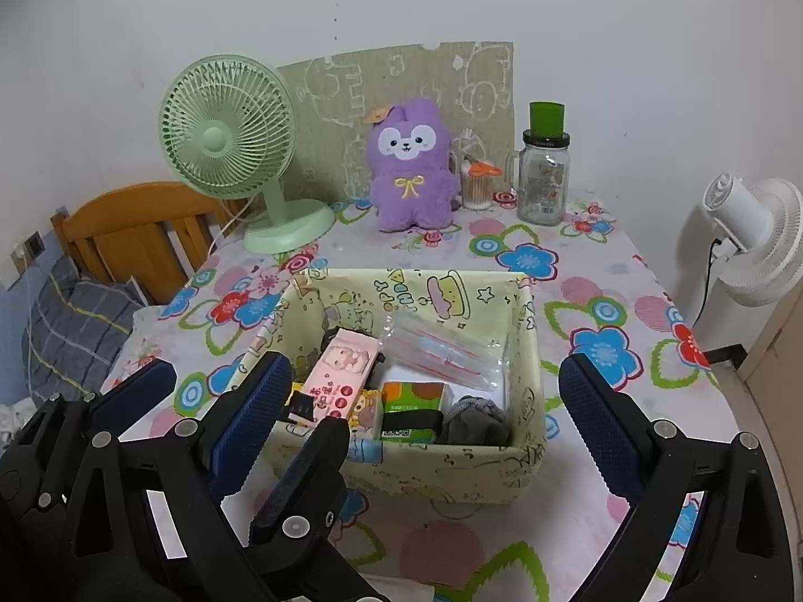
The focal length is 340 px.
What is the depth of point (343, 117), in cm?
57.0
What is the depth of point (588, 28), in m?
0.443
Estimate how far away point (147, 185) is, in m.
0.613
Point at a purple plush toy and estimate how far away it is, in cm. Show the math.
Location: (407, 152)
Endpoints: (371, 168), (448, 161)
Size in pixels = sqrt((448 - 371)^2 + (168 - 161)^2) = 77 px
Actual size: about 12.2 cm
Distance from the camera = focal length * actual size / size in pixels = 340 * 12.2 / 77 = 53.9 cm
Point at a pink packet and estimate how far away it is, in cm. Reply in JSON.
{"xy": [339, 375], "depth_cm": 23.4}
